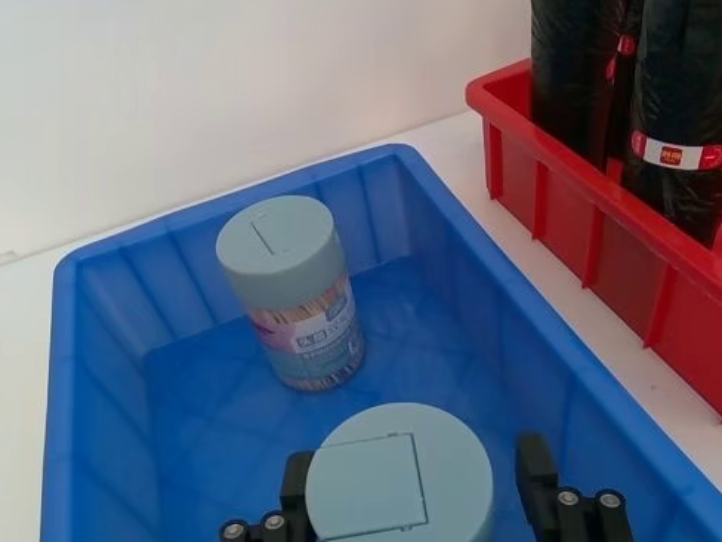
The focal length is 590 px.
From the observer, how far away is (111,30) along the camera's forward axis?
0.334m

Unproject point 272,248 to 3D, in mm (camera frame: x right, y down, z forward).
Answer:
(-33, -9, 223)

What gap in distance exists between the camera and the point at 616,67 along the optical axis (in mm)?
283

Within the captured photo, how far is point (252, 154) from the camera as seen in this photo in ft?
1.342

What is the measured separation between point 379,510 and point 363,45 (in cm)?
31.8

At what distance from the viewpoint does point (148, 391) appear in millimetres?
292

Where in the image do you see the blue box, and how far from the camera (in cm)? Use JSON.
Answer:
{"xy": [567, 381], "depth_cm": 18.8}

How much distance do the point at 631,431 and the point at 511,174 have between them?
0.203 meters

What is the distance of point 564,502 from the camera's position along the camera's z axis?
0.150 m

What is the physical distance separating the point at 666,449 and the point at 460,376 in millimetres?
116

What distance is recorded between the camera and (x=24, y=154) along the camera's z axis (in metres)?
0.357

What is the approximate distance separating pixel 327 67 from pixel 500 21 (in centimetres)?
13.2

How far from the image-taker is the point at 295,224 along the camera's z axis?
23.2cm

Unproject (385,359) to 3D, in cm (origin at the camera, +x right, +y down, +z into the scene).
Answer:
(1.2, 4.2, 28.1)

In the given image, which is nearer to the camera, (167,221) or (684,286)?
(684,286)

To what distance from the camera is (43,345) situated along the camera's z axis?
331 mm

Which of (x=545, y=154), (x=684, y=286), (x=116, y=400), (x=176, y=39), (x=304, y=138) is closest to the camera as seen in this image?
(x=684, y=286)

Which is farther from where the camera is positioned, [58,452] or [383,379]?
[383,379]
